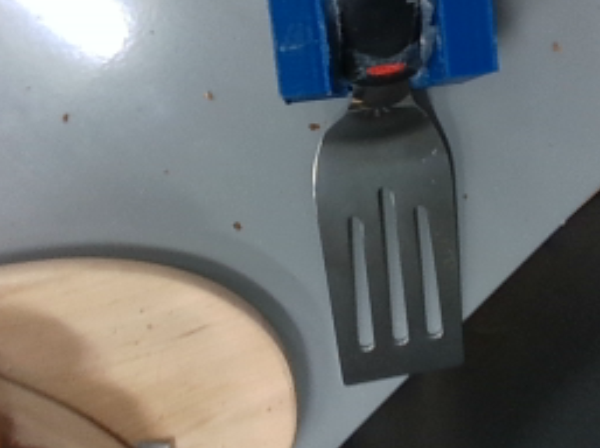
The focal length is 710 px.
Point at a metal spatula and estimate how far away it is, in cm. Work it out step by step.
Position in the image: (384, 164)
Edge pixels: (320, 153), (446, 145)
Apparent size = sqrt((446 - 320)**2 + (153 - 145)**2) = 126 px
Real size ~ 3.7 cm
Depth = focal length * real size / apparent size = 710 * 3.7 / 126 = 20.8 cm
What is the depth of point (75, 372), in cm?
20.9
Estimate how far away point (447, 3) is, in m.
0.160
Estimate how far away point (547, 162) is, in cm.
22.4
